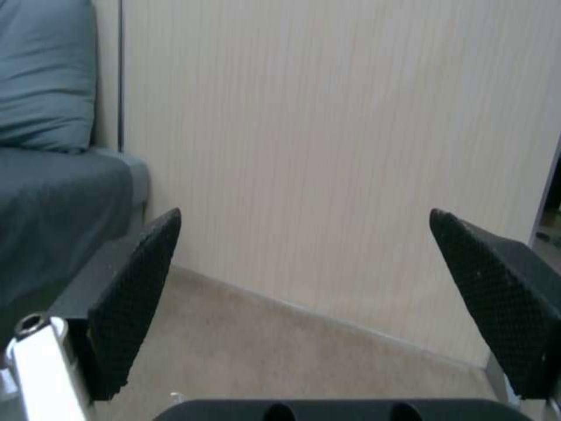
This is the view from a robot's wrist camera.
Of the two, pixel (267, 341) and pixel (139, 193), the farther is pixel (139, 193).
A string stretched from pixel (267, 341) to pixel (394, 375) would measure 0.377 m.
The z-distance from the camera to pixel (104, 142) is 1.065 m.
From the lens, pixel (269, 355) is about 0.800 m away.
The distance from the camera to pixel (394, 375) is 0.819 m.
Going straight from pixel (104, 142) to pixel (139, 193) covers 0.231 m.
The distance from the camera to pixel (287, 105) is 0.872 m.
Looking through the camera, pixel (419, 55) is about 0.759 m away.
